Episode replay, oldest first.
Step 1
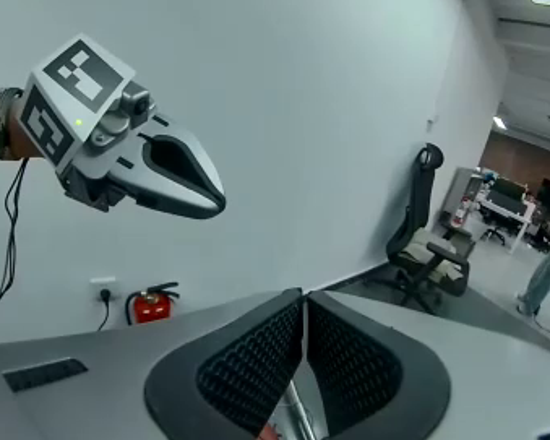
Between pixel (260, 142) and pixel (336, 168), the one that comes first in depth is pixel (260, 142).
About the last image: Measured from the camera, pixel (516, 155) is 413.7 centimetres away.
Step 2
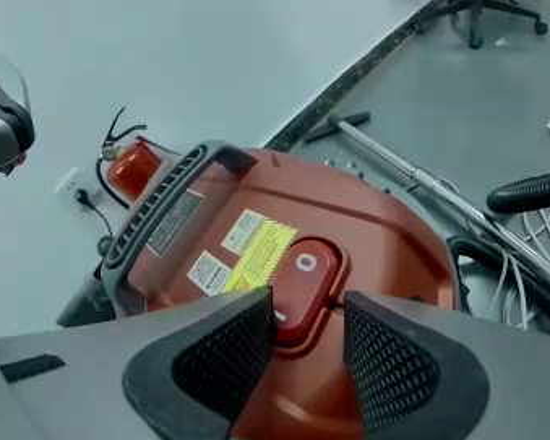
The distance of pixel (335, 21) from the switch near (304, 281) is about 103.5 centimetres.
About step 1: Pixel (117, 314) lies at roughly 89.3 centimetres from the camera.
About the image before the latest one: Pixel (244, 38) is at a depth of 61.4 centimetres.
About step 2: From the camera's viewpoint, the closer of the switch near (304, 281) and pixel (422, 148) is the switch near (304, 281).
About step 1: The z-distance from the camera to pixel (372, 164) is 124.0 centimetres.
